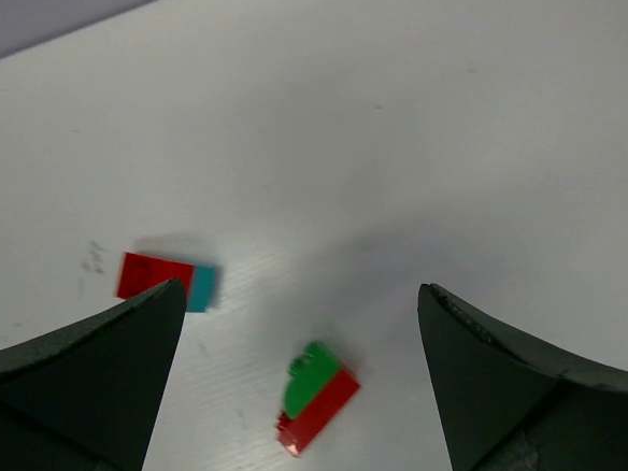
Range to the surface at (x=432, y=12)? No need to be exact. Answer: Roughly 34 centimetres from the viewpoint.
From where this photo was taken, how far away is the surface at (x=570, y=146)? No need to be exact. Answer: 33 centimetres, roughly.
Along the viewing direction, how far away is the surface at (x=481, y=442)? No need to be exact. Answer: Its depth is about 9 centimetres.
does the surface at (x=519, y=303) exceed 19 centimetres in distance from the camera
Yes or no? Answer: Yes.
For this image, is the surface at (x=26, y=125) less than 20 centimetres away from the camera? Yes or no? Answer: No.
